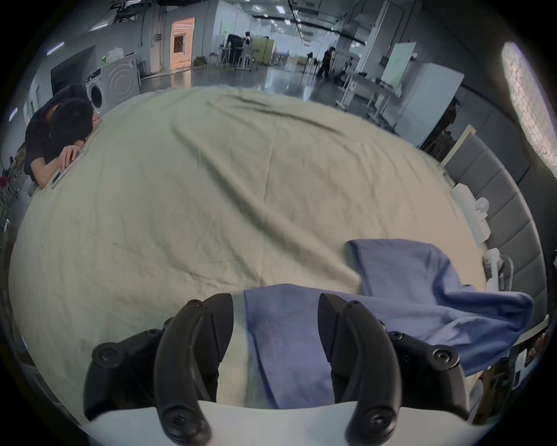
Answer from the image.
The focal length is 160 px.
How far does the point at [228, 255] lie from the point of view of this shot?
16.1 cm.
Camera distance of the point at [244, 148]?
26.6 cm.
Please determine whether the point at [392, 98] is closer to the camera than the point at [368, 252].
No.
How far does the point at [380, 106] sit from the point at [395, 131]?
59.5 cm.
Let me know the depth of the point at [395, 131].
239.4 cm.
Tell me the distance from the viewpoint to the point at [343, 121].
47.4 cm.
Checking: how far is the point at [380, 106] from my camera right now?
233.9 cm.
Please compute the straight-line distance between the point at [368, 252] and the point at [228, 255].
17.4 cm.
